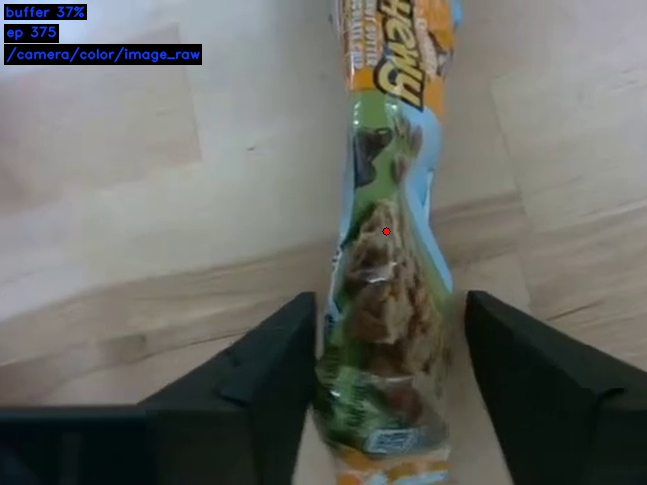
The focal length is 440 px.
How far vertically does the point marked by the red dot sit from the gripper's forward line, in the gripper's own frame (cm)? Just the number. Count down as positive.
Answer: -2.8
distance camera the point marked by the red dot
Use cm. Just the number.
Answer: 8.6
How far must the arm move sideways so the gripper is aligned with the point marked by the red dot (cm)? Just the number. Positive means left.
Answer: +0.6
